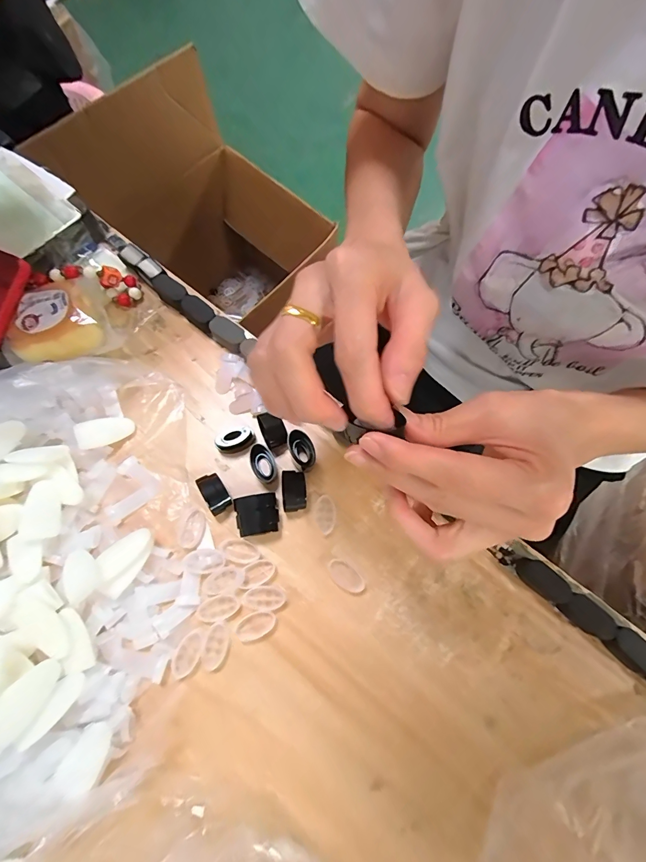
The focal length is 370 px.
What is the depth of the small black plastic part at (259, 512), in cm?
30.8
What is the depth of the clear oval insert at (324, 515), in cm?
31.4
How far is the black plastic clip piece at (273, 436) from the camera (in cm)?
33.1
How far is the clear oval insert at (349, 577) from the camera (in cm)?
30.0
